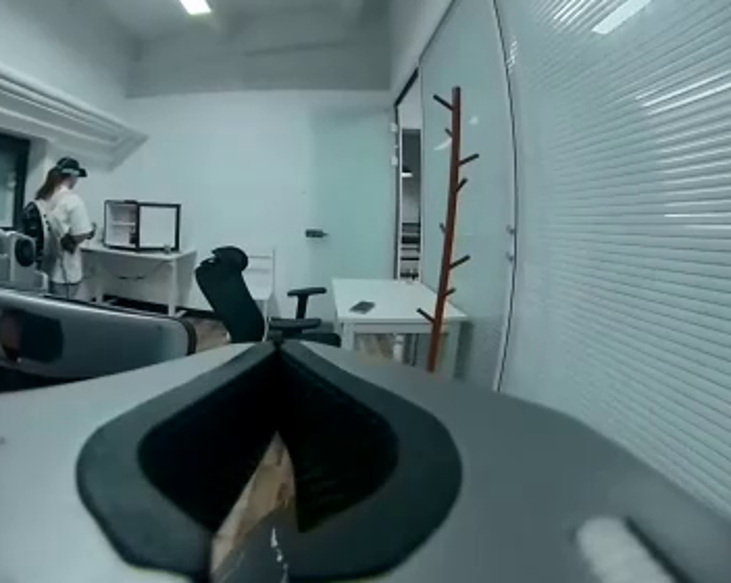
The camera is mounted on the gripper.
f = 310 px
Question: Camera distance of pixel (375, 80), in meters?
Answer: Estimated at 2.728 meters.

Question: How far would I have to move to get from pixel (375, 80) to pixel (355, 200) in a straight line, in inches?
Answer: That's roughly 50.4 inches.

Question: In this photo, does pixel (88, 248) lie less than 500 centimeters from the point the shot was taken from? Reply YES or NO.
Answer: YES

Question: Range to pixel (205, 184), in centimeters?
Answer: About 280.5 centimeters.

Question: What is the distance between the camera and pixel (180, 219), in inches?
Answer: Depth: 103.1 inches.

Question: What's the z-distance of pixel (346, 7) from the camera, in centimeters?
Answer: Close to 225.9 centimeters.

